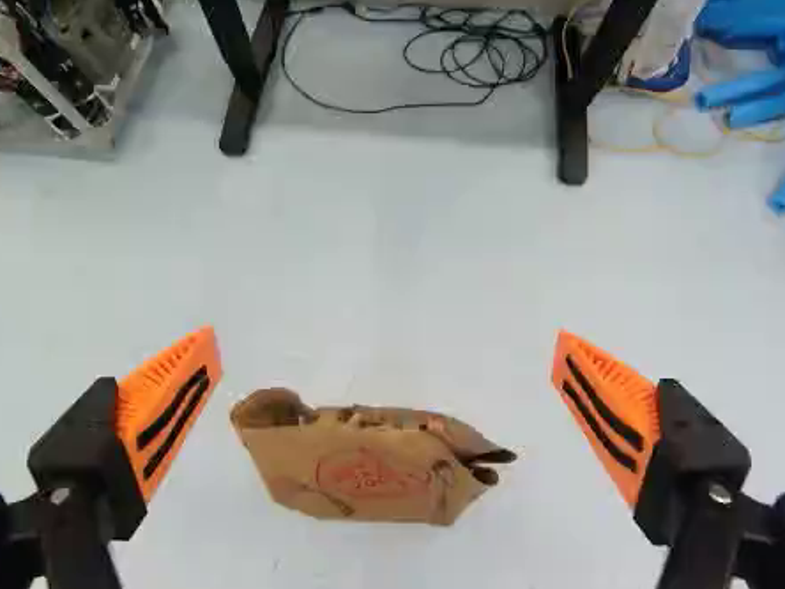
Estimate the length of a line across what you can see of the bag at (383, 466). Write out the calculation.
True span ≈ 32.9 cm
Opposite edges: (243, 444), (495, 484)
Apparent span = √((495 − 243)² + (484 − 444)²) = 255 px
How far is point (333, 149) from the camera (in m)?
1.101
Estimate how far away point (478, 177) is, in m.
1.069
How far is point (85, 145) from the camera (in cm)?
100.8
